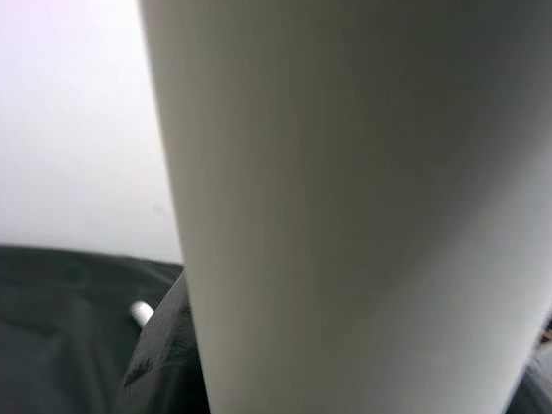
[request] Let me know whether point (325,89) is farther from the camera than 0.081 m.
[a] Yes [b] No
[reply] b
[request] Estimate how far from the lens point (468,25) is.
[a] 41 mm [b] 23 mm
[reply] a
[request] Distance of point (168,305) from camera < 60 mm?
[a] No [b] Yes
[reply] a
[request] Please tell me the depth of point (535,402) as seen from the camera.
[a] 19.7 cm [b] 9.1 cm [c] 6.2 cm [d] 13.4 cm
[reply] c
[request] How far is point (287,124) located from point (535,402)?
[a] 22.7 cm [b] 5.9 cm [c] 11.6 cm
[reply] b
